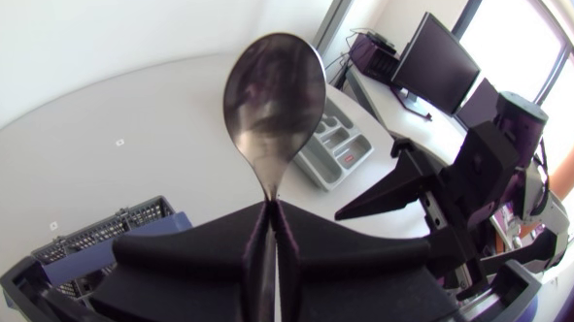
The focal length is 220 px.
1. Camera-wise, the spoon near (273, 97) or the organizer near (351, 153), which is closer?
It looks like the spoon is nearer.
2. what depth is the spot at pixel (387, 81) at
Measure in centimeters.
About 123.2 cm from the camera.
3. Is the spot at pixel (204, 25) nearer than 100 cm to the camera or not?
Yes.
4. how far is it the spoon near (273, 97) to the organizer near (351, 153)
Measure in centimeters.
Just about 56.7 cm.
